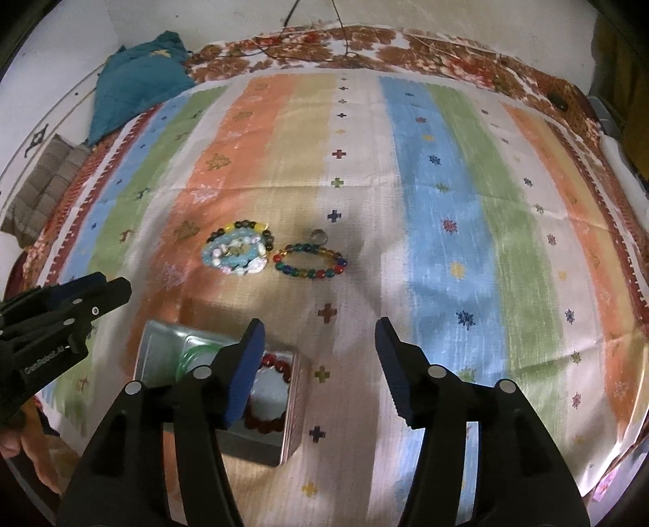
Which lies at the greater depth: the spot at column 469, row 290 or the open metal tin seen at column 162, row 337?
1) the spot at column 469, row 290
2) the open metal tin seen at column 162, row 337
1

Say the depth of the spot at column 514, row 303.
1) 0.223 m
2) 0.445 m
1

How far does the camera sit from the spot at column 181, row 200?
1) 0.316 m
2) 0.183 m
1

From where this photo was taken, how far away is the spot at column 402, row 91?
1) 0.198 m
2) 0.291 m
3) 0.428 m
3

